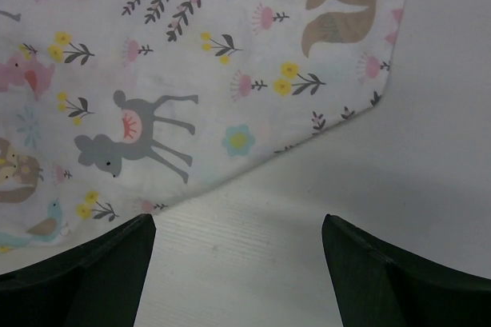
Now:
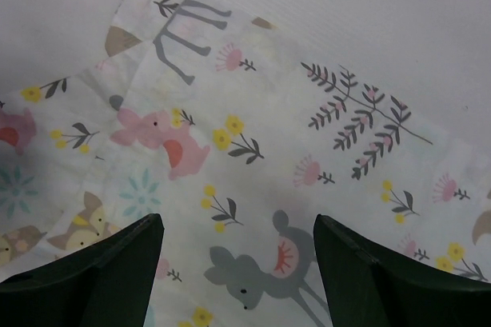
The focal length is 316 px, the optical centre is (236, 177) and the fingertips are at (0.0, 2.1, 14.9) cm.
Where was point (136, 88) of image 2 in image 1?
out of view
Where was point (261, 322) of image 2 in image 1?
[130, 184]
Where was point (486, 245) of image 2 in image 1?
[319, 53]
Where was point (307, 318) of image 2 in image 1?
[167, 170]
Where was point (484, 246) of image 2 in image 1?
[317, 55]
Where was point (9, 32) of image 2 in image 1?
out of view
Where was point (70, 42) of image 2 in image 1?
out of view
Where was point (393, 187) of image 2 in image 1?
[211, 36]
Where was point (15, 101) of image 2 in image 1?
out of view
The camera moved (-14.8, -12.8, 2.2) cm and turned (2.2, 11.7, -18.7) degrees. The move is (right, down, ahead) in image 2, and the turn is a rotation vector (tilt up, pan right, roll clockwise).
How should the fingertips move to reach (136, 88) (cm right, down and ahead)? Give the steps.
In image 1: out of view, so can't triangulate
Depth ~ 24.2 cm
Right of the camera = (x - centre x) * depth / focal length = (136 - 236) * 24.2 / 316 = -7.7 cm
Down from the camera = (y - centre y) * depth / focal length = (88 - 177) * 24.2 / 316 = -6.8 cm
Offset = (right, down, depth) - fingertips = (-7.7, -6.8, 24.2) - (0.0, 2.1, 14.9) = (-7.7, -8.9, 9.3) cm
Between the fingers? no
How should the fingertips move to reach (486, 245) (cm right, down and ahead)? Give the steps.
In image 1: (319, 53)
Lens distortion: small
With the camera's turn undone = (319, 53) rotated by (-2.2, -11.7, 18.7) degrees = (284, 93)
Shift in x = 284 - 486 = -202 px
Pixels from centre = 284 - 236 = 48 px
Depth = (focal length * move right - pixels from centre * move ahead) / shift = (316 * (-14.8) - 48 * 2.2) / (-202) = (-4676.8 - 105.6) / (-202) = -4782.4 / (-202) = 23.7 cm
Right of the camera ~ 19.1 cm
Down from the camera ~ 5.2 cm
Offset = (right, down, depth) - fingertips = (19.1, 5.2, 23.7) - (0.0, 2.1, 14.9) = (19.1, 3.1, 8.8) cm
Between the fingers? no
